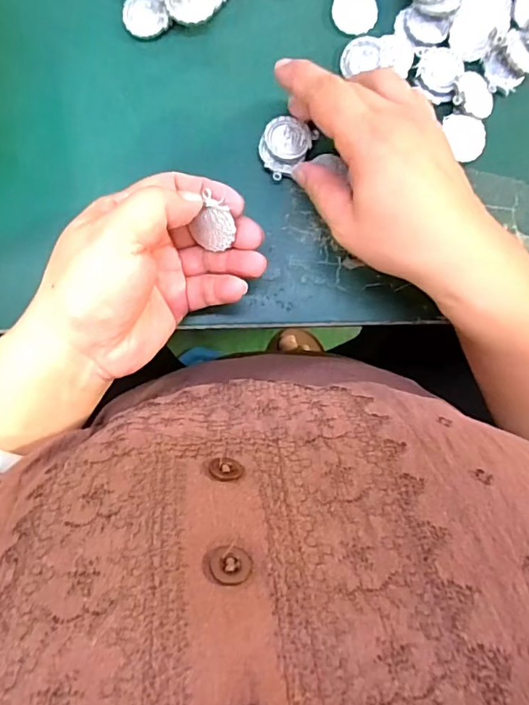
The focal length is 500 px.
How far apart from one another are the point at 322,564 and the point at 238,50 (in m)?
0.29

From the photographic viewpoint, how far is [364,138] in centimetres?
22.8

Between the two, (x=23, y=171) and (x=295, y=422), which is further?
(x=23, y=171)

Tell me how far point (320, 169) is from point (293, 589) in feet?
0.70

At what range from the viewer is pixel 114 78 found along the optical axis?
0.29 m

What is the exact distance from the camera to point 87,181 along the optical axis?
0.29m

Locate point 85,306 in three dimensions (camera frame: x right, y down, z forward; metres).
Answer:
(-0.077, -0.020, 0.215)

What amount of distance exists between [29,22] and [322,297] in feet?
0.77

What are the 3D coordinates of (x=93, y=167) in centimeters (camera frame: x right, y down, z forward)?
(-10.0, -10.9, 29.3)

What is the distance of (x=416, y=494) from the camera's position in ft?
0.57

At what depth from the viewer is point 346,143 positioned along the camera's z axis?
23.5cm

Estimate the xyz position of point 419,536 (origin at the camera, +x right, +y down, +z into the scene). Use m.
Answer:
(0.051, 0.061, 0.164)

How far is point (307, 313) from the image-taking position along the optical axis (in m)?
0.30

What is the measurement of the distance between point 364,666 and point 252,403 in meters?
0.11

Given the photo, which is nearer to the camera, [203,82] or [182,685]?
[182,685]

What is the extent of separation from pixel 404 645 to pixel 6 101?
1.086 ft

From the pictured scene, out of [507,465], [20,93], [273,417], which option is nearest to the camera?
[507,465]

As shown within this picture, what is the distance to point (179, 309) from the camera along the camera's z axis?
0.27 m

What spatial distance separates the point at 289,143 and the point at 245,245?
7.6 cm

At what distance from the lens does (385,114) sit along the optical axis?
0.23 m

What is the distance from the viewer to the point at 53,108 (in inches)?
11.43

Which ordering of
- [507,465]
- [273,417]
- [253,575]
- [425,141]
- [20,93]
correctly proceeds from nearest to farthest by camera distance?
[253,575]
[507,465]
[273,417]
[425,141]
[20,93]

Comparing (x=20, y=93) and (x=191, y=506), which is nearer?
(x=191, y=506)
